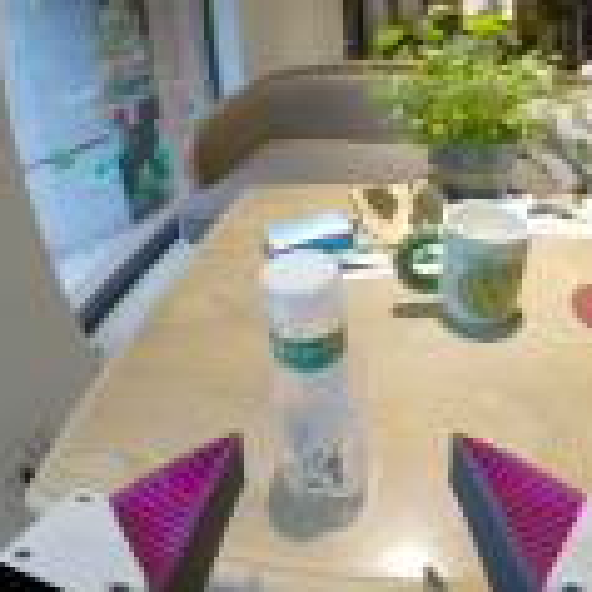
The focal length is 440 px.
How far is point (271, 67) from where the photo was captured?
196.0cm

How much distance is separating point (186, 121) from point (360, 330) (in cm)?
150.8

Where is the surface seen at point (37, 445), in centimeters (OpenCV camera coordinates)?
(-56.1, 31.8, 76.2)

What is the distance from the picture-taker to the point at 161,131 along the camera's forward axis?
57.93 inches

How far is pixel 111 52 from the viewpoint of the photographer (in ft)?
3.655

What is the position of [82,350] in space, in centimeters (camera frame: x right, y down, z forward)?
(-50.2, 12.9, 92.1)

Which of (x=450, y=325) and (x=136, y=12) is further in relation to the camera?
(x=136, y=12)

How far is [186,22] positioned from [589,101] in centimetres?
156.8

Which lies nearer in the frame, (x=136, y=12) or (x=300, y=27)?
(x=136, y=12)

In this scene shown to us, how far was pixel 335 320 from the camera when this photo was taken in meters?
0.205

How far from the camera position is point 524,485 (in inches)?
4.12

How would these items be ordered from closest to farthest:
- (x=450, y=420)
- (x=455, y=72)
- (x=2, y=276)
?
(x=450, y=420) < (x=455, y=72) < (x=2, y=276)

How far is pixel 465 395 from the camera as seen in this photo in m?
0.322

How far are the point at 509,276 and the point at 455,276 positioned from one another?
0.050 metres

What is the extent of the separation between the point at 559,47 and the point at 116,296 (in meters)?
6.114

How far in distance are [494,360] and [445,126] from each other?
325 millimetres

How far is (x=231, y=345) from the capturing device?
0.413 metres

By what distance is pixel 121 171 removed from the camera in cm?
128.7

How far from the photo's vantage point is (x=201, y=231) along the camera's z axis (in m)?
1.236

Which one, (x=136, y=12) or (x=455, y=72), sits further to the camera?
(x=136, y=12)

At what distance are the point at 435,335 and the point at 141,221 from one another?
4.139 ft

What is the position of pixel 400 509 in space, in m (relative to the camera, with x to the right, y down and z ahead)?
(0.064, 0.139, 0.252)

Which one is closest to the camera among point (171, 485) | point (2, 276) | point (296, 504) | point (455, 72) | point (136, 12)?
point (171, 485)
